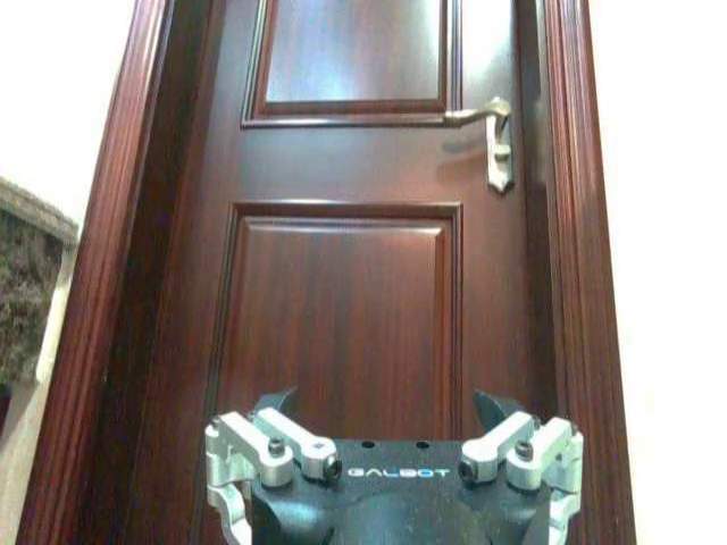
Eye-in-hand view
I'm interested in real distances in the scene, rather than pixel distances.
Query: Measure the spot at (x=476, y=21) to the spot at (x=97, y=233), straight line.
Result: about 781 millimetres
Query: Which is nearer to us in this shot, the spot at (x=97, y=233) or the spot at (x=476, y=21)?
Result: the spot at (x=97, y=233)
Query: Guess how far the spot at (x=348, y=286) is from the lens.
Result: about 671 millimetres
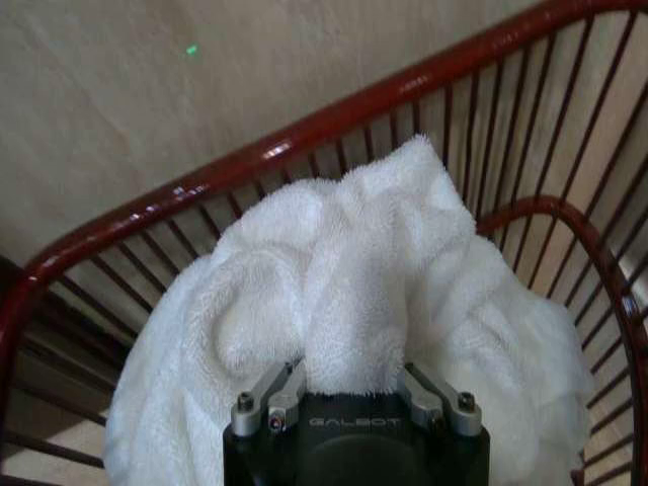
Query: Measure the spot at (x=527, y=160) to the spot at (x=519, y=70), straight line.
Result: about 77 millimetres
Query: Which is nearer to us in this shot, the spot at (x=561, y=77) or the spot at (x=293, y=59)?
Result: the spot at (x=293, y=59)
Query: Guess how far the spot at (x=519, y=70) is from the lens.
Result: about 229 millimetres
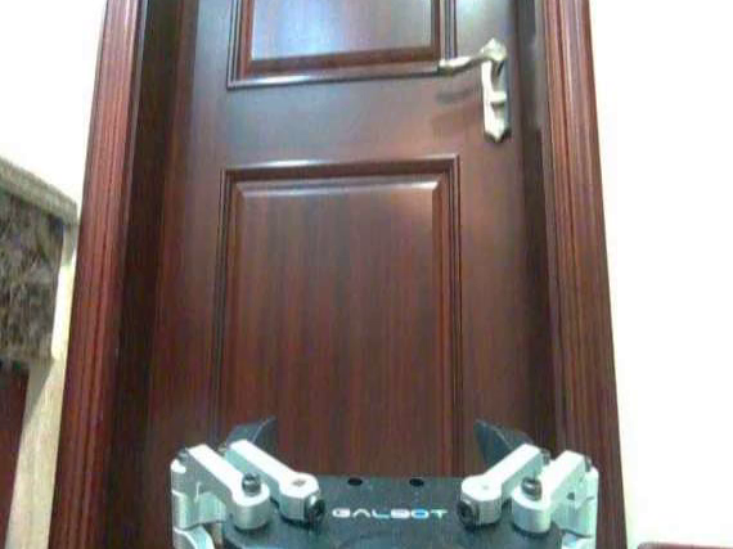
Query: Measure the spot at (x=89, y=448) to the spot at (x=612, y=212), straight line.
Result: about 842 millimetres
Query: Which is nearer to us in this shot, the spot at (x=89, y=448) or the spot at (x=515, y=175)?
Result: the spot at (x=89, y=448)
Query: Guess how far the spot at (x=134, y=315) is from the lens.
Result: about 709 millimetres
